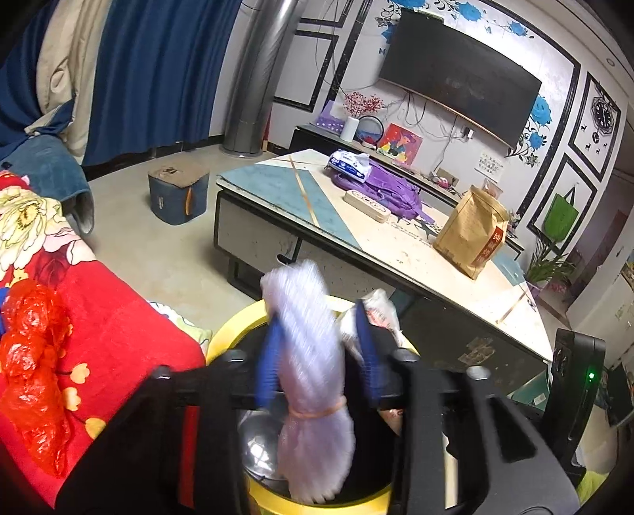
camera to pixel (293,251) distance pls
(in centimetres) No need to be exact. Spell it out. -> seventy centimetres
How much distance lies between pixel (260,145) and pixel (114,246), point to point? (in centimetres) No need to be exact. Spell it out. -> one hundred sixty-seven centimetres
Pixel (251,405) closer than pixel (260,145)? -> yes
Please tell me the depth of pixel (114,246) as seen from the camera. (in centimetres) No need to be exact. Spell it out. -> eighty-four centimetres
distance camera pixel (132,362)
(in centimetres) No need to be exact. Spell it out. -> twelve centimetres
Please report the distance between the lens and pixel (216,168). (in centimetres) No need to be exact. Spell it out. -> one hundred seventy-one centimetres
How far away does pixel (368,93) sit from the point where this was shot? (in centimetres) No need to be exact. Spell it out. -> one hundred seventy-one centimetres
